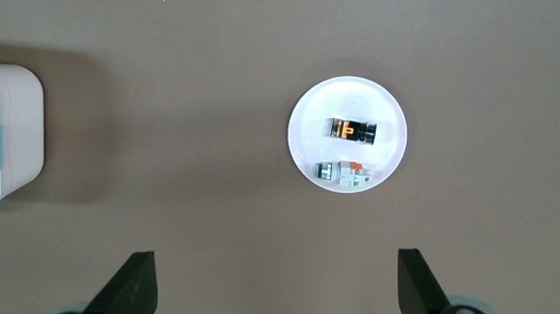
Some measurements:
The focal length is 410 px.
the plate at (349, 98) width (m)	0.185
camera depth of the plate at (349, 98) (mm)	650
